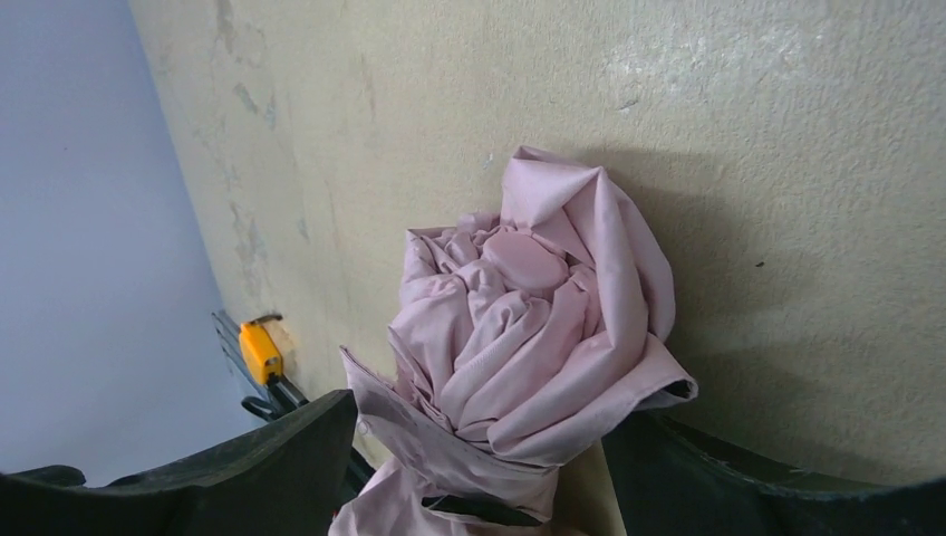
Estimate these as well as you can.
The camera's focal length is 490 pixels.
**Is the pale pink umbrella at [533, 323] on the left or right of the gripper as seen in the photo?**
Right.

